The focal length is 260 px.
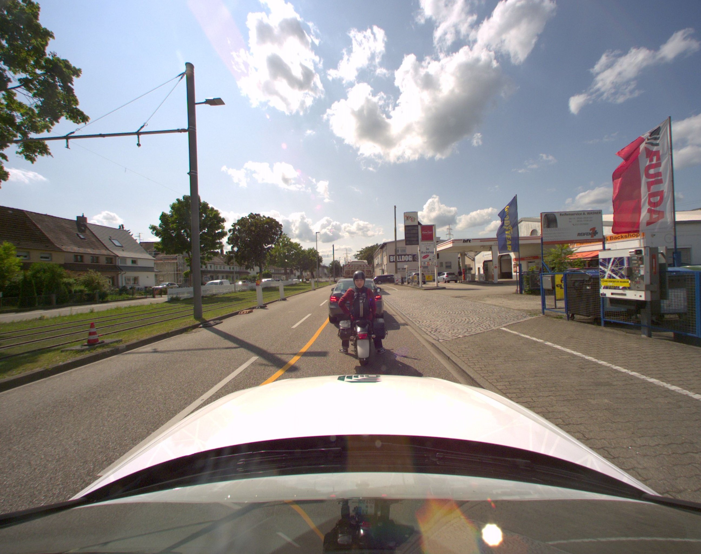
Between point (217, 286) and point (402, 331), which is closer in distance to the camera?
point (402, 331)

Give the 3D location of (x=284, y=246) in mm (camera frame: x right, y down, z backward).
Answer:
(-15864, -6521, -58955)

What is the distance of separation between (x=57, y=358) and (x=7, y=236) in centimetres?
3605

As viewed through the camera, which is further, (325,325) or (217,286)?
(217,286)

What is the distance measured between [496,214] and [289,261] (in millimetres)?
49576

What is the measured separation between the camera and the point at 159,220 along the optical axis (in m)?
23.8

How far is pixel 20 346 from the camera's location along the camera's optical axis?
712 cm

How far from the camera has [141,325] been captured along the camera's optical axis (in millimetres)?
9501

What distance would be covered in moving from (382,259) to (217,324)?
5142 cm

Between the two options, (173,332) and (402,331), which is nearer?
(402,331)

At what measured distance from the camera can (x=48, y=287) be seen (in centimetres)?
2036

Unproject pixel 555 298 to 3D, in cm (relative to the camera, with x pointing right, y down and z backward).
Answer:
(589, 66, -772)

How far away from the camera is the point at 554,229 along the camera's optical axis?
8.23m

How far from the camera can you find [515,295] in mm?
15131

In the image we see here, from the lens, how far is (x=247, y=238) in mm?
39691

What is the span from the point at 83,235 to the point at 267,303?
1438 inches

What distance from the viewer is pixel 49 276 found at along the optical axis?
21921mm

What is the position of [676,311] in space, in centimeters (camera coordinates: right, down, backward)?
(587, 65, -480)

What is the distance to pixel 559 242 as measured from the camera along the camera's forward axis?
8264mm

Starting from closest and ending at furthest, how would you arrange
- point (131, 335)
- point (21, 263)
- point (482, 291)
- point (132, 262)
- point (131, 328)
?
point (131, 335), point (131, 328), point (482, 291), point (21, 263), point (132, 262)

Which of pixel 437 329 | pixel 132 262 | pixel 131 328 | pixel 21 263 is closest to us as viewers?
pixel 437 329

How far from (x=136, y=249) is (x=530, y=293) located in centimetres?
5261

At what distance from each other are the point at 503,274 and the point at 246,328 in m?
43.1
